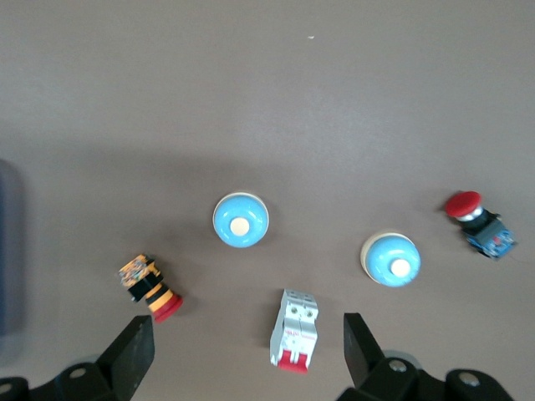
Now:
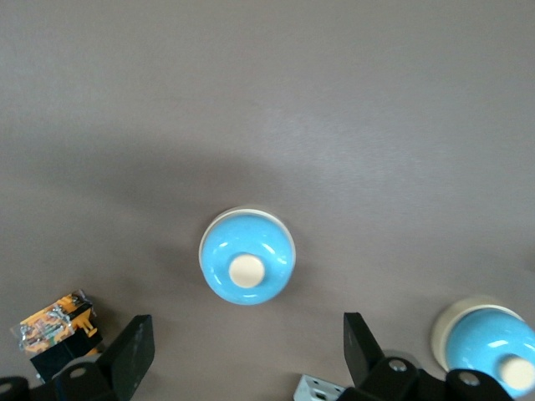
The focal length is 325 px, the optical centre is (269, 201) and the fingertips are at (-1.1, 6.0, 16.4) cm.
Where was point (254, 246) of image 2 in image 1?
[242, 212]
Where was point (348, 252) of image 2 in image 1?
[301, 211]
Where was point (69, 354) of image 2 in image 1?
[147, 285]
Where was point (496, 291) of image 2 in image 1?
[397, 225]
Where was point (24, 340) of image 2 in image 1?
[123, 280]
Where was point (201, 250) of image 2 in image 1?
[213, 219]
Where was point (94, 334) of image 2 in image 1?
[158, 274]
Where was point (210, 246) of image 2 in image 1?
[218, 216]
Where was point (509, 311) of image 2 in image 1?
[402, 235]
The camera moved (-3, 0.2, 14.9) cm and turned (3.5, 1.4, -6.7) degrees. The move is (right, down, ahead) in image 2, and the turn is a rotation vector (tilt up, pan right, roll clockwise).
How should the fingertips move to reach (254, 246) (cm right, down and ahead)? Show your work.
In image 1: (242, 212)
Lens distortion: small, but the point shifts too little to triangulate reliably
Estimated depth ≈ 19.0 cm
Right of the camera = (x - centre x) * depth / focal length = (254 - 269) * 19.0 / 325 = -0.9 cm
Down from the camera = (y - centre y) * depth / focal length = (246 - 201) * 19.0 / 325 = 2.6 cm
From the fingertips = (right, down, depth) - fingertips = (-0.9, 2.6, 19.0) - (-1.1, 6.0, 16.4) = (0.2, -3.4, 2.6) cm
Between the fingers? no
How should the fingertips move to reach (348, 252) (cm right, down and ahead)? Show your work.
In image 1: (301, 211)
Lens distortion: small
Corrected for the turn = (301, 211) rotated by (-3.5, -1.4, 6.7) degrees = (291, 234)
Shift in x = 291 - 348 = -57 px
Pixels from centre = 291 - 269 = 22 px
Depth = (focal length * move right - pixels from centre * move ahead) / shift = (325 * (-3) - 22 * 14.9) / (-57) = (-975 - 327.8) / (-57) = -1302.8 / (-57) = 22.9 cm
Right of the camera = (x - centre x) * depth / focal length = (348 - 269) * 22.9 / 325 = 5.6 cm
Down from the camera = (y - centre y) * depth / focal length = (252 - 201) * 22.9 / 325 = 3.6 cm
From the fingertips = (right, down, depth) - fingertips = (5.6, 3.6, 22.9) - (-1.1, 6.0, 16.4) = (6.7, -2.4, 6.5) cm
Between the fingers? no
